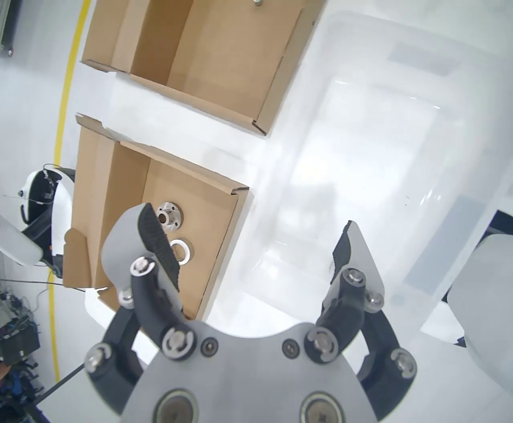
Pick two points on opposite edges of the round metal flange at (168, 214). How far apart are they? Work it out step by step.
Physical size ≈ 5.5 cm
Opposite edges: (163, 203), (176, 229)
Apparent size = √((176 − 163)² + (229 − 203)²) = 29 px
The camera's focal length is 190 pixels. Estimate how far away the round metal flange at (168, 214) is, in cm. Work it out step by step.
Distance = focal length × physical size / apparent size = 190 × 5.5 / 29 = 36.0 cm
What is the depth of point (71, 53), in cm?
127.4
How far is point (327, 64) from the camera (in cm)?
24.9
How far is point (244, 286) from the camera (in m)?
0.337
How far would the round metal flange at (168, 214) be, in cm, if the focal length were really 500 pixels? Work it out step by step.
Distance = focal length × physical size / apparent size = 500 × 5.5 / 29 = 94.8 cm
